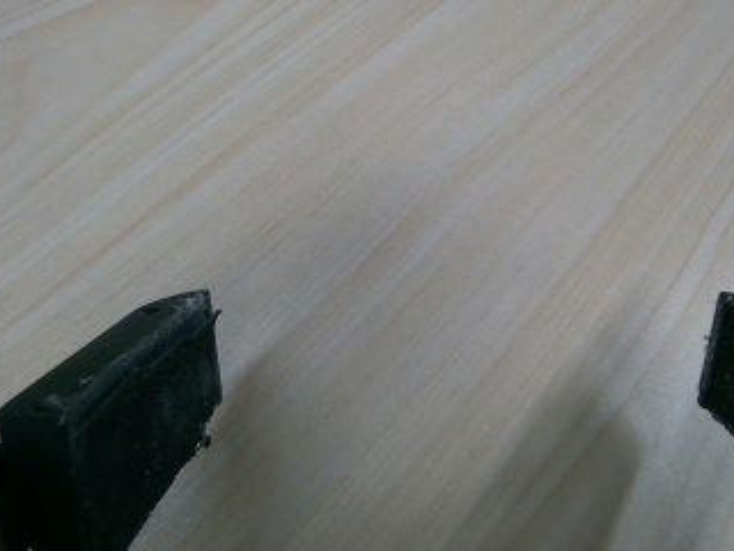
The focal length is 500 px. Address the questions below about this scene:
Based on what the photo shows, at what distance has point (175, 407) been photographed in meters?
0.076

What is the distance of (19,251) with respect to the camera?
123 millimetres

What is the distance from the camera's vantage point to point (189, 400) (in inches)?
3.14

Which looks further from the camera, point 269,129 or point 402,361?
point 269,129

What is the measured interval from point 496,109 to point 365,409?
92 mm

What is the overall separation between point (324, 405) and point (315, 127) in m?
0.075

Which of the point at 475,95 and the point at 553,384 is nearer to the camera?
the point at 553,384

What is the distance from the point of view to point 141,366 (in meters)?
0.068

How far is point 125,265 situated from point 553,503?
110 millimetres

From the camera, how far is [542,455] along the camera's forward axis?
0.104 meters

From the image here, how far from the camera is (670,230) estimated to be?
0.126 metres

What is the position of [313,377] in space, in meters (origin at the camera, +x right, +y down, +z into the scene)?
(-0.012, 0.022, 0.111)

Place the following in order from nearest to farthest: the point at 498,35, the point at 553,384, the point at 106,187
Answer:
the point at 553,384
the point at 106,187
the point at 498,35

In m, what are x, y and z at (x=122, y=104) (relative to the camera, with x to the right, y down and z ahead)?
(-0.065, -0.046, 0.141)

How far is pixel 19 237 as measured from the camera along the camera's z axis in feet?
0.409

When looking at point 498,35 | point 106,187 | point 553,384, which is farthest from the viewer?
point 498,35

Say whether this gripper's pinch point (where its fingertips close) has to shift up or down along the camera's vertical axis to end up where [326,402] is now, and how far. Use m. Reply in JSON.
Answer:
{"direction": "down", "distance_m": 0.020}

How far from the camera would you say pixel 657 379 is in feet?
0.361

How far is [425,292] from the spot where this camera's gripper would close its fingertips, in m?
0.010

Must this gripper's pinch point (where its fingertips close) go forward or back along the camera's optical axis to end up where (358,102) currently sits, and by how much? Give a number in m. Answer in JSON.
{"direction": "forward", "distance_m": 0.030}

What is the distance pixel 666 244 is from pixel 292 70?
0.115 meters

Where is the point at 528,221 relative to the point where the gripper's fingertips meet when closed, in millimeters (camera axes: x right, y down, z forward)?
(22, -22, 15)

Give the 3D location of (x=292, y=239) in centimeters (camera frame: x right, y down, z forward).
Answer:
(-1.8, -0.9, 12.4)

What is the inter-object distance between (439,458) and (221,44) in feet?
0.424

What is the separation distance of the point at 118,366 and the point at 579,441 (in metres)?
0.091

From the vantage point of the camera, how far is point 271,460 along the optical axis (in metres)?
0.104
